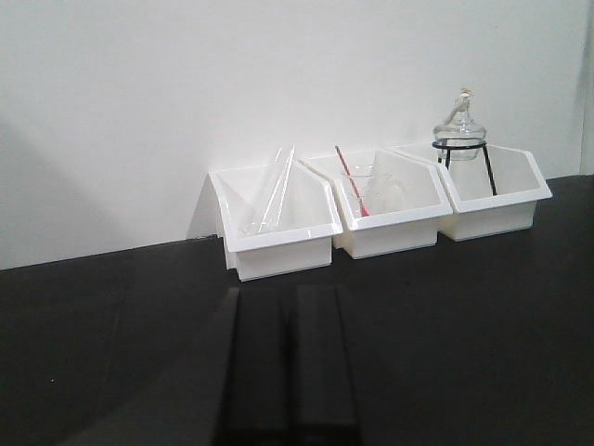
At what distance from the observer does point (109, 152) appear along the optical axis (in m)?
0.721

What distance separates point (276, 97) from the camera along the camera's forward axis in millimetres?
763

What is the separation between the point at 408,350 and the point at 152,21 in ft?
1.896

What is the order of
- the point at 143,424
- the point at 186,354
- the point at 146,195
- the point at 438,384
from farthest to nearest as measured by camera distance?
the point at 146,195 > the point at 438,384 > the point at 186,354 > the point at 143,424

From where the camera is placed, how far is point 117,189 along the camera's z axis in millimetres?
737

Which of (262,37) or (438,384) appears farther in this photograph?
(262,37)

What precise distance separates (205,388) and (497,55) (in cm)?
91.9

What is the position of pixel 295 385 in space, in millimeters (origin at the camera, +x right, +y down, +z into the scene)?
(2, 32, 80)

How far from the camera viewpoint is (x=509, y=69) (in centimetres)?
85.9

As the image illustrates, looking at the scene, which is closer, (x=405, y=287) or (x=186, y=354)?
(x=186, y=354)

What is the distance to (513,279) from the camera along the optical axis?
55.5 cm

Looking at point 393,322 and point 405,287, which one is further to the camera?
point 405,287

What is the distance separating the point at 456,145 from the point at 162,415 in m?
0.701

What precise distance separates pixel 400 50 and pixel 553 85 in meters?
0.335

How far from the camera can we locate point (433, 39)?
808 millimetres

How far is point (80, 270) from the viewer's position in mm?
687

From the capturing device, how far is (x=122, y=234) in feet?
2.480

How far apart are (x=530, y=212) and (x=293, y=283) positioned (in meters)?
0.376

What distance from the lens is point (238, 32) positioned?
724 millimetres

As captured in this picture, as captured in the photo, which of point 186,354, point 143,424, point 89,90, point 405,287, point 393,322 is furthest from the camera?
point 89,90

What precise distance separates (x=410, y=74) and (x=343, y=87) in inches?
5.00

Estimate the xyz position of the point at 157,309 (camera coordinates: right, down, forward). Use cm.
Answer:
(-15.7, 13.1, 55.6)

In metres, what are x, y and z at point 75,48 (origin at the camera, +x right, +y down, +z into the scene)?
(-0.309, -0.224, 0.674)
